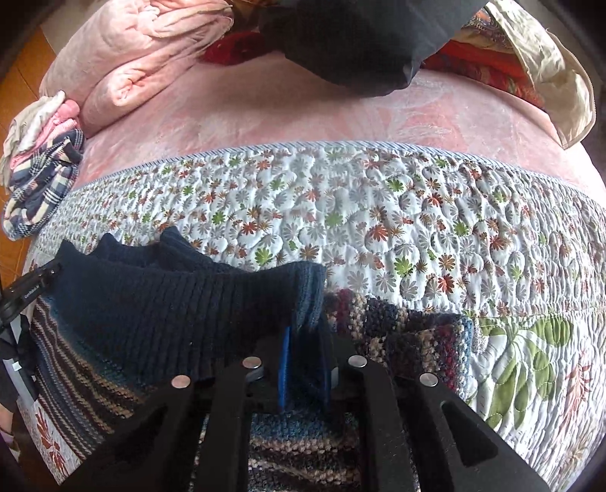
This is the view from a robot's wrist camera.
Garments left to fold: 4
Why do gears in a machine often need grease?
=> Grease cuts down friction and wear where the gear teeth rub together.
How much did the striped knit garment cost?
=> Can't tell from the photo
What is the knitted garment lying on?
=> It is lying on a quilted cover with a leaf and flower pattern.
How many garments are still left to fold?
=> There are 4 garments left to fold.
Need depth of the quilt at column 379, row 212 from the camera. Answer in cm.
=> 16.6 cm, roughly.
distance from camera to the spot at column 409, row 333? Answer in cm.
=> Depth: 10.4 cm.
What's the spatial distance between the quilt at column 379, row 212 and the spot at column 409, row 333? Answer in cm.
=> Approximately 9.5 cm.
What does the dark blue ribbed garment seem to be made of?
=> Knitted yarn, perhaps wool
